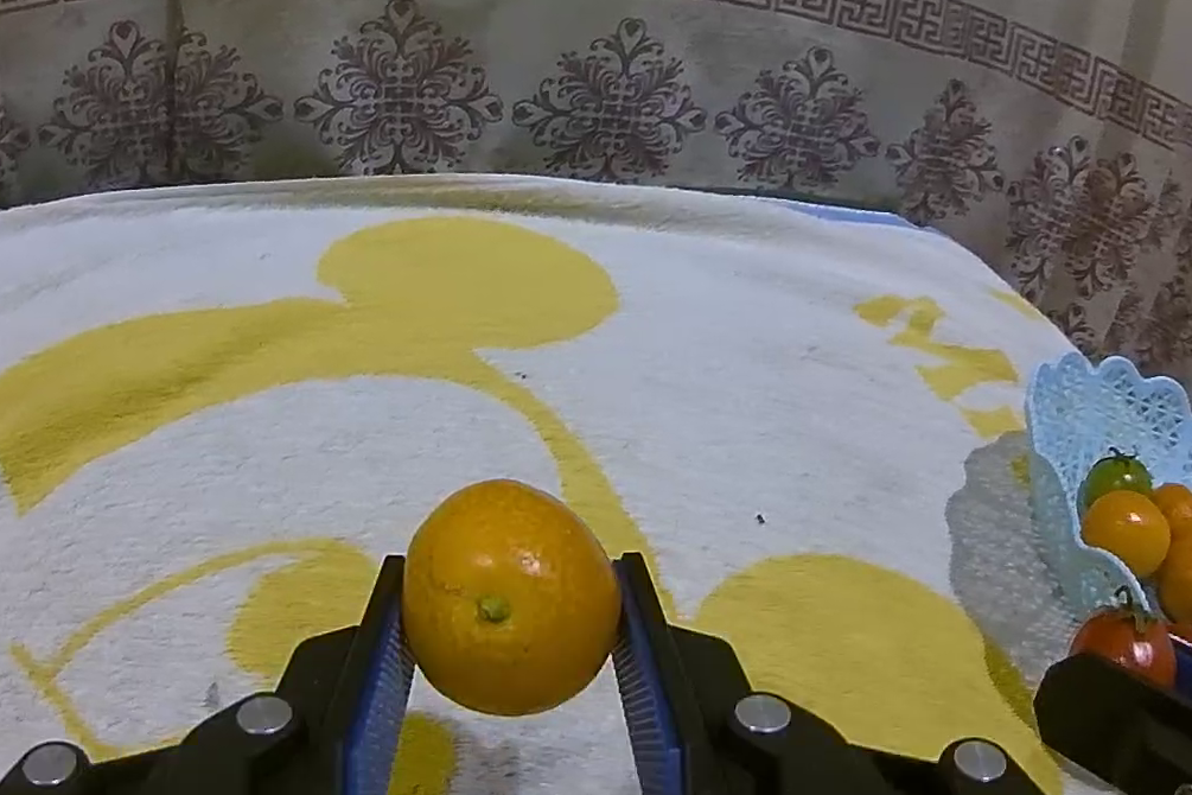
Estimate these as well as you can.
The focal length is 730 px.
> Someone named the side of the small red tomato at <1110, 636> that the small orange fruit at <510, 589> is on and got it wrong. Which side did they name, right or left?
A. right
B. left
A.
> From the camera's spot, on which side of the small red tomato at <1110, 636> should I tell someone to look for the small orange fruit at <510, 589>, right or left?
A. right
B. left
B.
